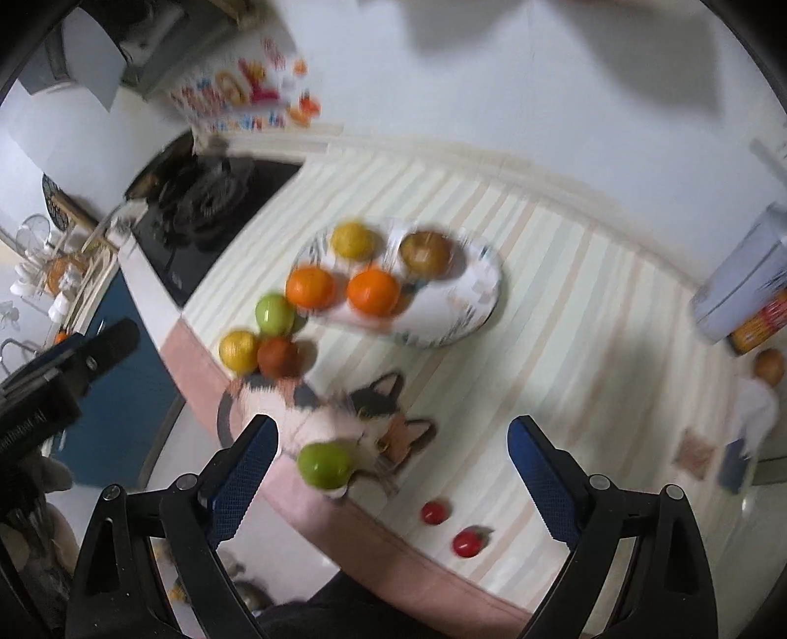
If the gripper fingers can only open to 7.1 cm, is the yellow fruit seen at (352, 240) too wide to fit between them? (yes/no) no
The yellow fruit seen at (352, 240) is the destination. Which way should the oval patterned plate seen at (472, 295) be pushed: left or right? left
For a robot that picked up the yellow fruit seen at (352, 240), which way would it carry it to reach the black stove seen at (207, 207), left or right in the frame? left
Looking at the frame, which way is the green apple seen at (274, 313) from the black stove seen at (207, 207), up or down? down
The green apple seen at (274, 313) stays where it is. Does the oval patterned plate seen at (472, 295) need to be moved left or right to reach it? left
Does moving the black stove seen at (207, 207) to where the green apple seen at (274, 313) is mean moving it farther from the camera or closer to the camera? closer
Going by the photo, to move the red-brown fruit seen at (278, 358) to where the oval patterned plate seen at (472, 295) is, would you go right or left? right
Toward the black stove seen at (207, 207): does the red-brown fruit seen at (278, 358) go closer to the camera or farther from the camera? farther
